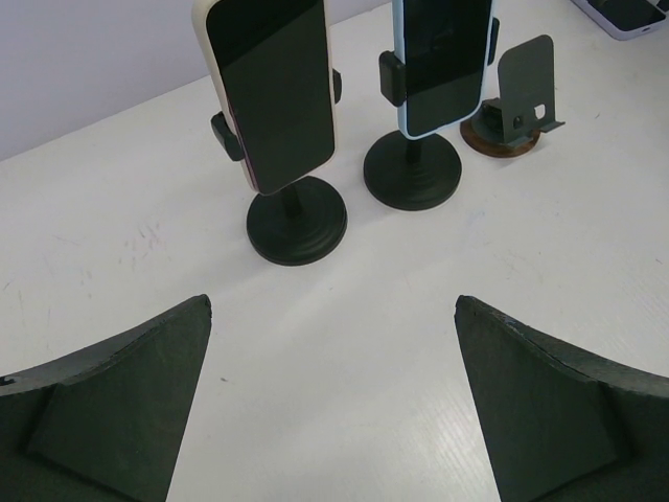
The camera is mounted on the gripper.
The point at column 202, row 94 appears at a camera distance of 22.8 inches.
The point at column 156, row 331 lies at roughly 4.2 inches from the camera.
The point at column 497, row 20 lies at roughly 11.7 inches from the camera.
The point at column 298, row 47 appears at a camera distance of 9.3 inches.
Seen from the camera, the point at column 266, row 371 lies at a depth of 15.2 inches.
